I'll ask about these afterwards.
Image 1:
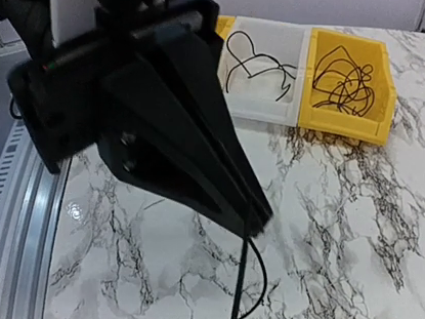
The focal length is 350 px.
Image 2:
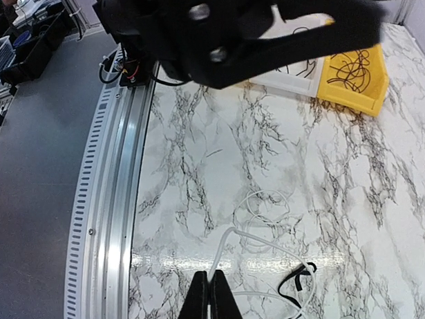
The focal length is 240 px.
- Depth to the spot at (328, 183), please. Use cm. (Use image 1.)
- The spot at (328, 183) sits about 41.6cm away.
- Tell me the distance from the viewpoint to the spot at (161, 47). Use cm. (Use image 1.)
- That's 13.3cm.
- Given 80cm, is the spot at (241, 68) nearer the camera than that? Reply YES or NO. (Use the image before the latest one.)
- YES
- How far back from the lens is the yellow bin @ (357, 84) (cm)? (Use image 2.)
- About 39.1cm from the camera.
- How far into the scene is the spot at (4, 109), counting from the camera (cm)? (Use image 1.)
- About 55.1cm.
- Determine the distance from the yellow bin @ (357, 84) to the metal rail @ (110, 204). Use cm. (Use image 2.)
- Somewhere around 50.3cm.
